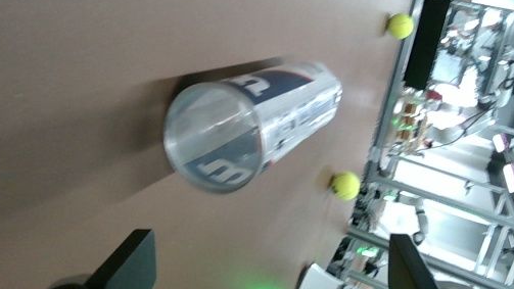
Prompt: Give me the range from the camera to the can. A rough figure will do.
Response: 10 inches

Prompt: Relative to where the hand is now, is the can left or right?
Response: Left

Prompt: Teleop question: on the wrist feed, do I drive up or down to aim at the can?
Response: Up

